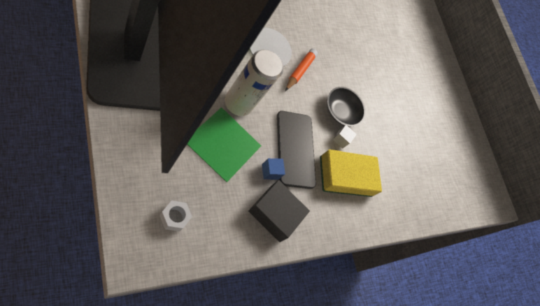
Relative to the camera, the bowl at (346, 106) sits at a depth of 36.5 inches.
The distance from the camera to the nut at (181, 210) is 27.9 inches.
Of the surface at (228, 126) and the surface at (470, 238), the lower depth value goes to the surface at (228, 126).
The z-distance from the camera to the tile at (223, 144) is 31.1 inches.
The depth of the sponge at (350, 173) is 32.8 inches.
The surface at (284, 71) sits 35.5 inches from the camera.
In camera coordinates, the surface at (330, 18) has a depth of 39.6 inches.
When the surface at (209, 130) and the surface at (304, 295) are compared by distance to the camera, the closer is the surface at (209, 130).
